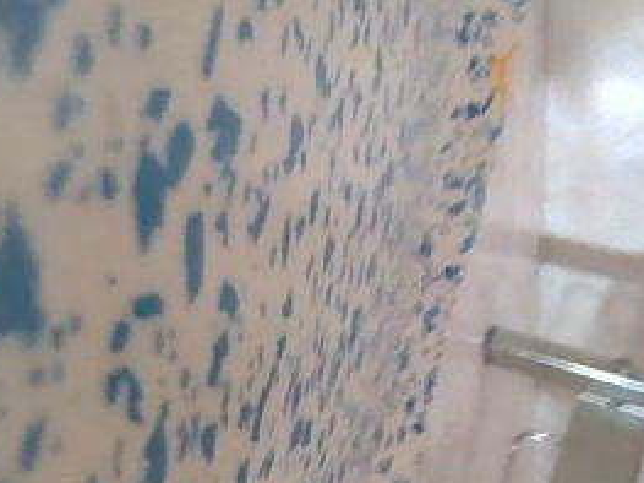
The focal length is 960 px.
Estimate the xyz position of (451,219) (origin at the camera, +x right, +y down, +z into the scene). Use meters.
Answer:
(0.033, -0.005, 0.252)

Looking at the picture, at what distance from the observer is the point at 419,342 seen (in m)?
0.241

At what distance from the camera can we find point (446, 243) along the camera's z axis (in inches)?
9.86

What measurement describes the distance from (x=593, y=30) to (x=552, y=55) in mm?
21

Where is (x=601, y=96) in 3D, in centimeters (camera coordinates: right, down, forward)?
(11.3, -5.8, 40.6)

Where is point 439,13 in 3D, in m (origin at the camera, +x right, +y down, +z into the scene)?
(0.025, -0.049, 0.213)

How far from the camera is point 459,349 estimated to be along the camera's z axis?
1.241ft

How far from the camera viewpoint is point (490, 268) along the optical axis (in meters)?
0.398

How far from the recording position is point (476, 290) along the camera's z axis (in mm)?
384

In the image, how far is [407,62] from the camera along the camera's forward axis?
0.197 m

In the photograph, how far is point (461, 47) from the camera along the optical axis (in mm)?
235

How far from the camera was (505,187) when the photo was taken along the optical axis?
1.270 feet

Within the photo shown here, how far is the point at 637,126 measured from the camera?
411 millimetres
